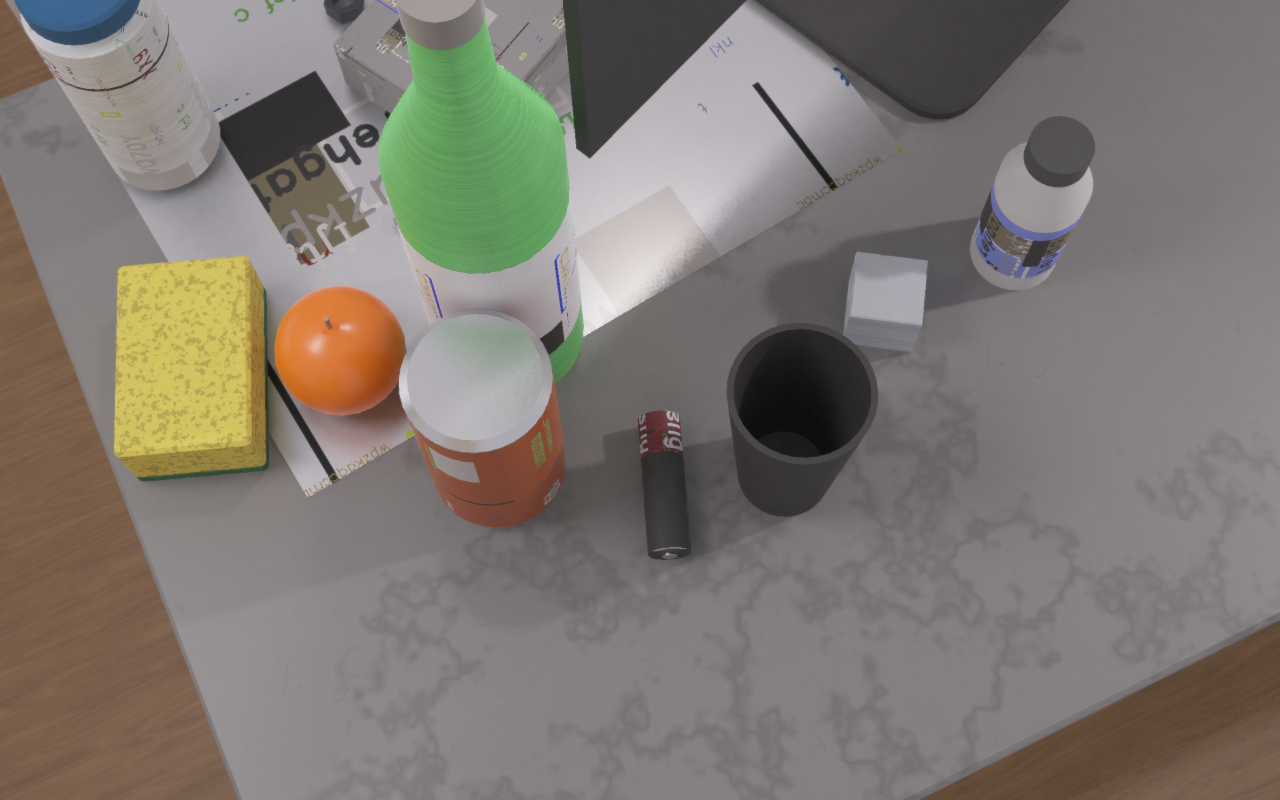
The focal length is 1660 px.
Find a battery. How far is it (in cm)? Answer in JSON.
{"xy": [664, 485], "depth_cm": 79.6}
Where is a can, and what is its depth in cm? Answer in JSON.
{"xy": [485, 416], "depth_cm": 70.1}
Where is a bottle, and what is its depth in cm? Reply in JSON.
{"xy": [481, 182], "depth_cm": 64.1}
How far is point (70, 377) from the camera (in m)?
1.737
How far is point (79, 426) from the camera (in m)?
1.718
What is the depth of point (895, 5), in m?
0.901
